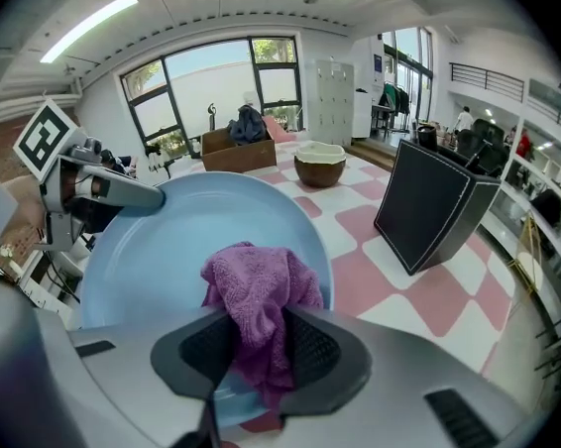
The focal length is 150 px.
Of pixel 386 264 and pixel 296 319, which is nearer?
pixel 296 319

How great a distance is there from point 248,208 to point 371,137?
420.5 centimetres

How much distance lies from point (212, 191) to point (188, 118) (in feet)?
10.902

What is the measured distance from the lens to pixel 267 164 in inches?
15.42

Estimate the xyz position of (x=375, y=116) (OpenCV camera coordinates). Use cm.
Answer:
(237.2, -264.4, 297.0)

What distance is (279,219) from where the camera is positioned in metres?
0.157

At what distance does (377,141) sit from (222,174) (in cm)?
391.9

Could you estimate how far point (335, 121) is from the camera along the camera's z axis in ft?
8.577

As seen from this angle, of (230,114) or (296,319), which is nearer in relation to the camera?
(296,319)

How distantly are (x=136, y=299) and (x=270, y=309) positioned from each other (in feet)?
0.536

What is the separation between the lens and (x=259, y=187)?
16.9 cm

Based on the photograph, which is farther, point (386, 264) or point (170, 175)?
point (170, 175)

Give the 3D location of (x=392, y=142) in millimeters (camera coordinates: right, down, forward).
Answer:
(2567, -1866, 2811)

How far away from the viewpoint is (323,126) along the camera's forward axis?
2619 millimetres

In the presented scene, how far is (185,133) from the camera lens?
2.373 m

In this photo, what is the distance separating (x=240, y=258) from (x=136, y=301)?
0.148m

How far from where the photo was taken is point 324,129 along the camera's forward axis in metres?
2.653

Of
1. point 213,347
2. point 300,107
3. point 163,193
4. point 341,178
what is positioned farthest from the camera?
point 300,107

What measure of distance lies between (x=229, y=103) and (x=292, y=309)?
11.210 ft

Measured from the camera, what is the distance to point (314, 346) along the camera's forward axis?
67 millimetres

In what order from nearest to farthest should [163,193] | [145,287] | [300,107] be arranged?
[145,287], [163,193], [300,107]

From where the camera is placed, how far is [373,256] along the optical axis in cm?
16.0

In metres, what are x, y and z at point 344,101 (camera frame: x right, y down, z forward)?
(1.304, -2.412, 2.416)
